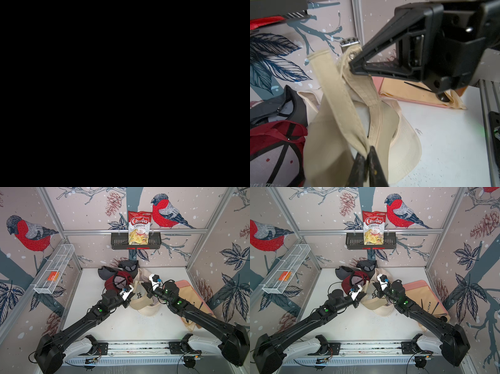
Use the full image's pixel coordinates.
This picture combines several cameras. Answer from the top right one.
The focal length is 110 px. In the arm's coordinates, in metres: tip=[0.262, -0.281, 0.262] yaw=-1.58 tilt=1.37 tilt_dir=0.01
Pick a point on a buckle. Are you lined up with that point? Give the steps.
Buckle: at (349, 43)
Going straight down, the gripper lands at: (365, 151)
Error right in the picture ≈ -0.008 m
Error up in the picture ≈ 0.065 m
Picture right, in the arm's axes = (cos(yaw), sin(yaw)) = (cos(-1.58), sin(-1.58)) = (-0.009, -1.000)
Picture up, in the arm's axes = (-sin(yaw), cos(yaw)) = (1.000, -0.009)
Move = error right × picture right + error up × picture up = -0.008 × (-0.009, -1.000) + 0.065 × (1.000, -0.009) = (0.065, 0.007) m
Target = tip + move = (0.262, -0.281) + (0.065, 0.007) = (0.327, -0.274) m
Distance to move = √(0.065² + 0.007²) = 0.065 m
Lined up (within 0.02 m)? 0.065 ≥ 0.02, so no
